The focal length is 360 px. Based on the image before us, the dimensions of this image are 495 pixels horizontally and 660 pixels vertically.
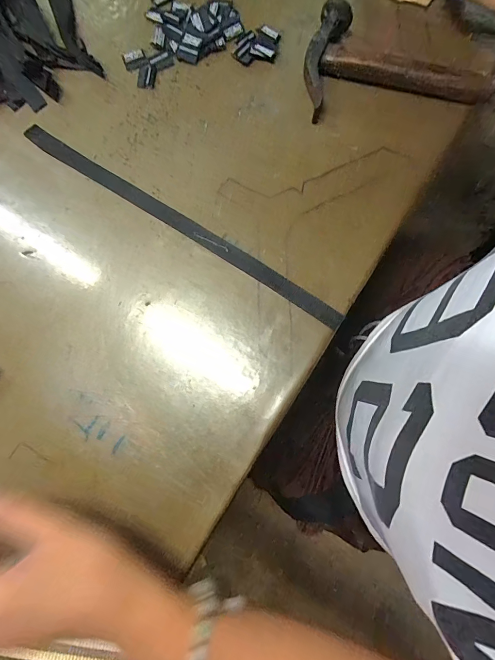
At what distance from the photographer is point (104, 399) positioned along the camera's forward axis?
31.1 cm

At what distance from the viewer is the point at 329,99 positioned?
0.369 meters

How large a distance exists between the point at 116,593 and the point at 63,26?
1.753ft

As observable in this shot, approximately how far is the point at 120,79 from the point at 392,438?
1.429 ft

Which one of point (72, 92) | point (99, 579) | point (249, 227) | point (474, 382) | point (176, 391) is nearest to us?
point (474, 382)

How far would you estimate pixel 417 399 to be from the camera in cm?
20.8

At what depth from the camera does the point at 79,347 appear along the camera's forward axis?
320 mm

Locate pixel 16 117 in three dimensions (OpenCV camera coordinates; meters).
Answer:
(-0.243, -0.224, 0.376)

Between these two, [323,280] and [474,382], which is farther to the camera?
[323,280]

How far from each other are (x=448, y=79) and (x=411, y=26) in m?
0.100

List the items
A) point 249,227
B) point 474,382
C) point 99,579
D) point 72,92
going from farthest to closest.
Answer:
point 72,92, point 249,227, point 99,579, point 474,382

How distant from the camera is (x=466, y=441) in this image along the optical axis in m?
0.166

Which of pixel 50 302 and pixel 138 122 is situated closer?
pixel 50 302

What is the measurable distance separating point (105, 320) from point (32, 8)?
0.369 metres

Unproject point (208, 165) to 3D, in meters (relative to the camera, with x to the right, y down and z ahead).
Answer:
(-0.039, -0.165, 0.358)

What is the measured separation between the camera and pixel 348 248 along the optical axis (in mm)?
341

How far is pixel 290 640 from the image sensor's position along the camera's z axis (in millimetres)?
233

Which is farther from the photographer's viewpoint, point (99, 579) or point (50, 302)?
point (50, 302)

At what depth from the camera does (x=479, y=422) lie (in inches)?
6.58

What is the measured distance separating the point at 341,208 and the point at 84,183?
0.258 meters

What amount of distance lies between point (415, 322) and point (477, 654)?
0.213m

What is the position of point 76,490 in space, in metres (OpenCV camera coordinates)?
(-0.141, 0.133, 0.295)

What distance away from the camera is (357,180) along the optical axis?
35.2cm
